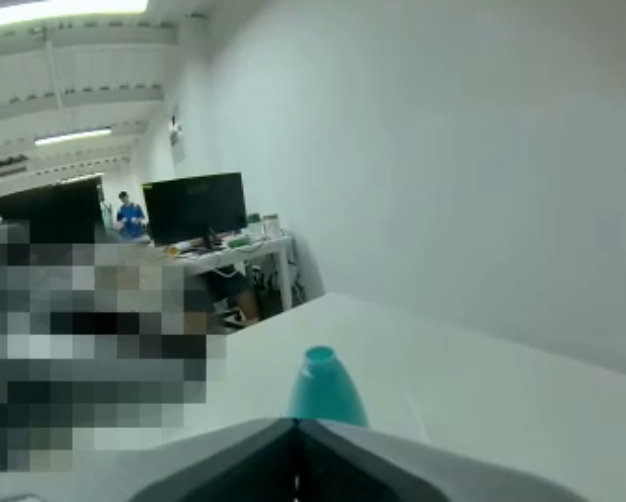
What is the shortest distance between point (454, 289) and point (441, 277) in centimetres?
7.7

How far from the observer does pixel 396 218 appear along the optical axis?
1.33m

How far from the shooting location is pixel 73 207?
116.4 cm

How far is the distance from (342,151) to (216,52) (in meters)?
1.71

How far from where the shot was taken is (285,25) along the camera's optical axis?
1525 millimetres

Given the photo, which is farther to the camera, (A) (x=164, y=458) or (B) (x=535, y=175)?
(B) (x=535, y=175)

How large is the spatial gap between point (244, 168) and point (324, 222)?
958 mm

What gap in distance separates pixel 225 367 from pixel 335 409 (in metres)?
0.32

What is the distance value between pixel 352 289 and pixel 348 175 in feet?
2.14

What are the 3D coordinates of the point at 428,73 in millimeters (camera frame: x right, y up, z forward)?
(477, 740, 1034)

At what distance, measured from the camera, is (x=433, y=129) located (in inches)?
42.80

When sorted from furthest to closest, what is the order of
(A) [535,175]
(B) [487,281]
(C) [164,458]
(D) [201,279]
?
(D) [201,279] > (B) [487,281] > (A) [535,175] > (C) [164,458]

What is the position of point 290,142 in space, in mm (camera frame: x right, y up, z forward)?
(-139, 700, 1750)

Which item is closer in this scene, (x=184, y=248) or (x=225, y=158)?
(x=184, y=248)

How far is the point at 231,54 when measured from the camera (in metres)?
2.00

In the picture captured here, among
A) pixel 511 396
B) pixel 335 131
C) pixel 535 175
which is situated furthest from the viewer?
pixel 335 131

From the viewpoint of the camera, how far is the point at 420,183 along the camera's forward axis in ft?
3.91

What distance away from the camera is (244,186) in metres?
2.29

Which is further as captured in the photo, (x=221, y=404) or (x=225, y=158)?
(x=225, y=158)

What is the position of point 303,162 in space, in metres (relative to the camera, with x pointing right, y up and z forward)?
(-0.055, 0.547, 1.705)

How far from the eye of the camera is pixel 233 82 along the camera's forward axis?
6.769ft

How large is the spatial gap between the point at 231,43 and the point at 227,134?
2.481ft

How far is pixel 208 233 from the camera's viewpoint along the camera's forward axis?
1596 millimetres
